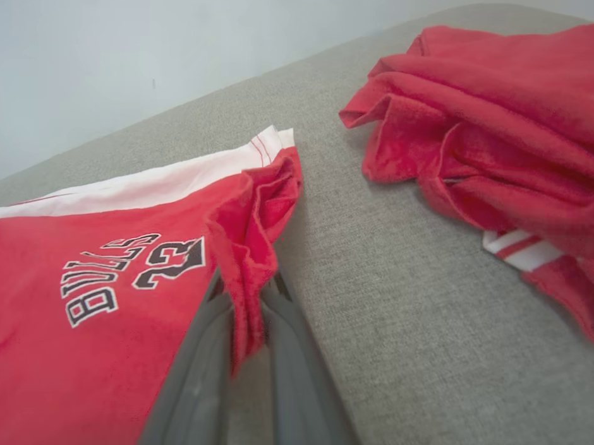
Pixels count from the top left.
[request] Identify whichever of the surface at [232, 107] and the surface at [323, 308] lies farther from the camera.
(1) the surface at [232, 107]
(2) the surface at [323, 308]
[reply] (1) the surface at [232, 107]
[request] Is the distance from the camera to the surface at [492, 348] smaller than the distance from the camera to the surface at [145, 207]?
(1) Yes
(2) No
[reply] (1) Yes
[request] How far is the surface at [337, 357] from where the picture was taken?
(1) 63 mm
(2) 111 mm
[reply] (2) 111 mm
